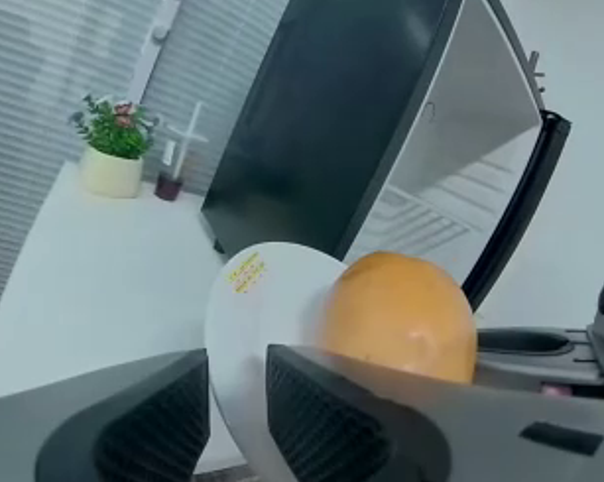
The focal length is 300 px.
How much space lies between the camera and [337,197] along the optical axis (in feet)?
0.969

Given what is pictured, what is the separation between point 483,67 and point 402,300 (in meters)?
0.434

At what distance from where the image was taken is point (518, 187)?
50.4 cm

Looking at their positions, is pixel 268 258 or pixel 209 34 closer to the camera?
pixel 268 258

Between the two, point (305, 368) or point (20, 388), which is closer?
point (305, 368)

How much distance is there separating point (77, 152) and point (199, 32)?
377mm

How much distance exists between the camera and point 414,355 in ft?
0.441

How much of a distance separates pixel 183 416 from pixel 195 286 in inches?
12.10

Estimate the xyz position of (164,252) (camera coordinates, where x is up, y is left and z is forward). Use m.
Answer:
(-0.021, 0.201, 0.408)

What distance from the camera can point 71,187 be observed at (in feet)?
1.346

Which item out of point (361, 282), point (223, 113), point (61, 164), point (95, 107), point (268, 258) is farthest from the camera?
point (223, 113)

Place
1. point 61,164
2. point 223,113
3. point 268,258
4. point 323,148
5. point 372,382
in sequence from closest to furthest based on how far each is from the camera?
1. point 372,382
2. point 268,258
3. point 323,148
4. point 61,164
5. point 223,113

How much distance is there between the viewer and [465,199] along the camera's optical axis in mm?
560

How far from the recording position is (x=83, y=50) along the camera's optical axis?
0.409 m

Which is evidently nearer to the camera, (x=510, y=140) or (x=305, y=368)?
(x=305, y=368)

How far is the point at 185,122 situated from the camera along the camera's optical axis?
0.608 metres

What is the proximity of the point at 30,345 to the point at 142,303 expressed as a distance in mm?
129

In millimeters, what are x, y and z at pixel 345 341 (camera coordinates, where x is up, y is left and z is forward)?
(-47, -21, 138)

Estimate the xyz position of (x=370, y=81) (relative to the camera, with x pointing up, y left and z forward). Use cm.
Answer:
(16.0, -7.5, 27.9)

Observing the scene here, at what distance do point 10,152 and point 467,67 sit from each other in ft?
2.879

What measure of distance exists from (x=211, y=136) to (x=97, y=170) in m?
0.301

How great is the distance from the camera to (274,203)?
37.4 cm

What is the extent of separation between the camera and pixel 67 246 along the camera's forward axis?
298 mm
